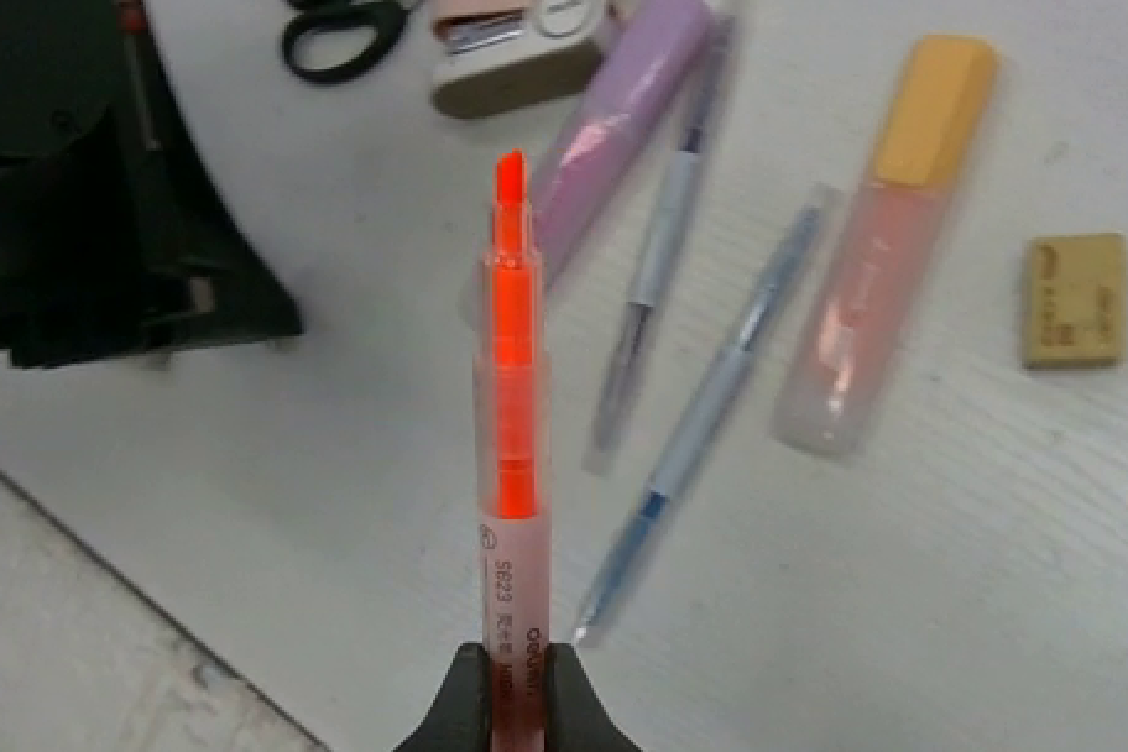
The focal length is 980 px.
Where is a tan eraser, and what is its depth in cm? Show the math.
Pixel: (1074, 300)
Opposite edges: (1073, 236), (1073, 367)
Apparent size = 367 - 236 = 131 px
Actual size: about 3.4 cm
Depth = focal length * actual size / apparent size = 980 * 3.4 / 131 = 25.4 cm
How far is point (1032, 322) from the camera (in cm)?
24.9
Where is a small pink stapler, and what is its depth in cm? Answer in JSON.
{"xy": [518, 11], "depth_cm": 30.3}
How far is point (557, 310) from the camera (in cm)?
31.3
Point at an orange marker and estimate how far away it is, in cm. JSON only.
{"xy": [510, 409], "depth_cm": 12.3}
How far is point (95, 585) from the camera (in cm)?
37.4
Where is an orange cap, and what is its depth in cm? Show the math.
Pixel: (936, 115)
Opposite edges: (908, 185), (964, 35)
Apparent size = sqrt((964 - 908)^2 + (185 - 35)^2) = 160 px
Actual size: about 4.3 cm
Depth = focal length * actual size / apparent size = 980 * 4.3 / 160 = 26.3 cm
